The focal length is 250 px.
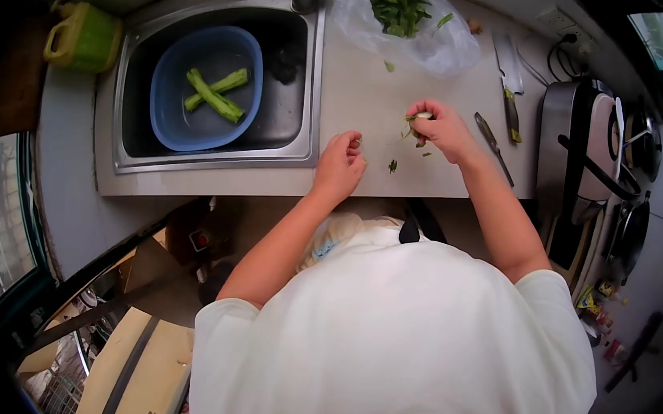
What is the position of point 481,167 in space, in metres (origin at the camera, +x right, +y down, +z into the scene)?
(0.210, -0.055, 0.296)

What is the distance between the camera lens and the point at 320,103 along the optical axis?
0.419 meters

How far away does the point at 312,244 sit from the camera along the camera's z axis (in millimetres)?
437

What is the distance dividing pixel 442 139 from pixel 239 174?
34.4 centimetres

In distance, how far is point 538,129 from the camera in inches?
16.85

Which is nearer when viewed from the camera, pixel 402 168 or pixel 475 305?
pixel 475 305

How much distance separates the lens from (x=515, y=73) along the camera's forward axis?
0.397 metres

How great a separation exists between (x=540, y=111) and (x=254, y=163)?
0.680 meters

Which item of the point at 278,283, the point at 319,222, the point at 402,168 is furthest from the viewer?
the point at 402,168

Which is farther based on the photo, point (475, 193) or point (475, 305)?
point (475, 193)

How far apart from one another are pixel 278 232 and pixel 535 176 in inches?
24.56

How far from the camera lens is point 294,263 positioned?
337 mm

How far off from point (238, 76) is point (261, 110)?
11.4cm

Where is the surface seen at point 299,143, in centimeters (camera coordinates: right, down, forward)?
(-5.9, -11.6, 43.8)

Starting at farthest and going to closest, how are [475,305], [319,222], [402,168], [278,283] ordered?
1. [402,168]
2. [319,222]
3. [278,283]
4. [475,305]

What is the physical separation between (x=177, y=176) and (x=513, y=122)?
72.9cm

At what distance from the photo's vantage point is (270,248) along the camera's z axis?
34.1cm

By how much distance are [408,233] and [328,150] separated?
0.565 feet

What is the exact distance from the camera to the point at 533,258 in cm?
27.0

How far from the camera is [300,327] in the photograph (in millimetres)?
205

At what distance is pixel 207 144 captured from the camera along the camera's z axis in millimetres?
514

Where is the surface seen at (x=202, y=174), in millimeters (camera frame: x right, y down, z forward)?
(-252, -62, 430)
